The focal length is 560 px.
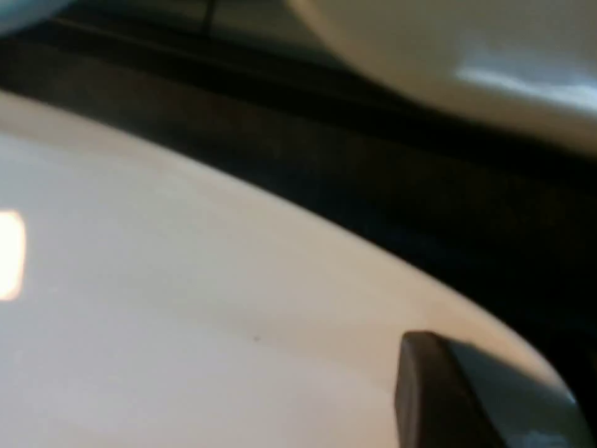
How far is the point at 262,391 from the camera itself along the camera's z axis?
0.128 metres

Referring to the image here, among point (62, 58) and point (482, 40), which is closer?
point (482, 40)

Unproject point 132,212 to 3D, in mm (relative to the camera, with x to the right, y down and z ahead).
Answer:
(-40, -3, 135)

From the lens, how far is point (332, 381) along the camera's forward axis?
0.123 m

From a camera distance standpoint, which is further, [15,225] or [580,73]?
[15,225]

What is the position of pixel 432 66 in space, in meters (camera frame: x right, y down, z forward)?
(0.028, -0.032, 0.118)

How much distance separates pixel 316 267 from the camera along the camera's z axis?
12.1cm

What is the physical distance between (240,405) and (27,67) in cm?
10.2

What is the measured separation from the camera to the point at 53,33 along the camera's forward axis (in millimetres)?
145

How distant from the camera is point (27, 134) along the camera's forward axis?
0.464 ft

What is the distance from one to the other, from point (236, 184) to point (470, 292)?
0.055 meters

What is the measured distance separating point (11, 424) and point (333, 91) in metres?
0.121

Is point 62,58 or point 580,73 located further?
point 62,58

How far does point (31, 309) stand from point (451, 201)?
4.29 inches

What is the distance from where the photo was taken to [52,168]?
0.461 ft

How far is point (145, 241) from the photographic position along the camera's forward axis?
5.32 inches

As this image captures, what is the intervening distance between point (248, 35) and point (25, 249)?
0.079m

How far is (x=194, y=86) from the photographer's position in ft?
0.445

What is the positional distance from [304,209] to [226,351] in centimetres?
3.8

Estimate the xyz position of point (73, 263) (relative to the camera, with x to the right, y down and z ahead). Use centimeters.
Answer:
(-5.7, 1.0, 14.2)

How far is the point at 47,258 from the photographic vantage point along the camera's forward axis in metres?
0.144
